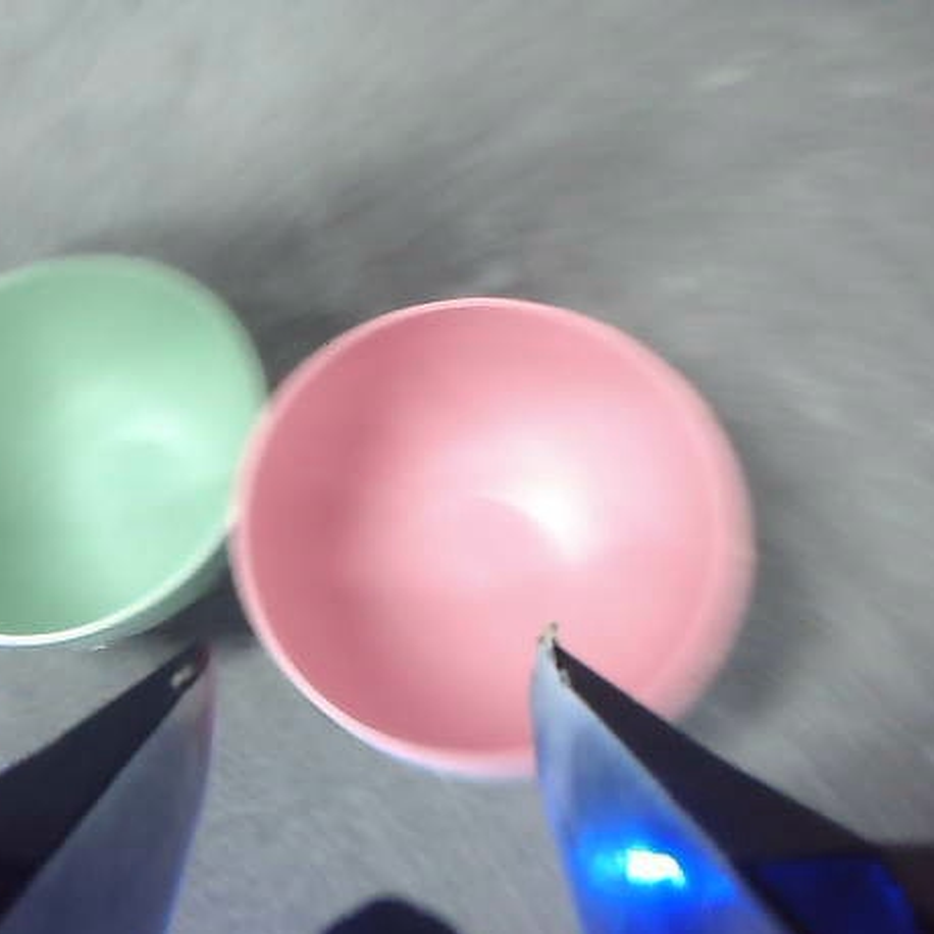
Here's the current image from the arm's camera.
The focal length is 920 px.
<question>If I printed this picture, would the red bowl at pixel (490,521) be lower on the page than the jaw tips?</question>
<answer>No</answer>
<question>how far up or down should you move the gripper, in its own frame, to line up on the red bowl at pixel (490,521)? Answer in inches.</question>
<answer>Down: 2.6 in</answer>
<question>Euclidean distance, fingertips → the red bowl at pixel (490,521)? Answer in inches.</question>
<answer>About 8.6 in</answer>
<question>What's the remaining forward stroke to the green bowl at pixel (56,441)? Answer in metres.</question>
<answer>About 0.258 m</answer>
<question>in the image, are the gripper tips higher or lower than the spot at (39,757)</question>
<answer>Higher</answer>
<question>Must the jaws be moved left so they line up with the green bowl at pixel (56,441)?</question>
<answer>Yes</answer>
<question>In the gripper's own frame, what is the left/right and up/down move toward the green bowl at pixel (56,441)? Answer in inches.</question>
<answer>Left: 5.3 in, down: 2.0 in</answer>
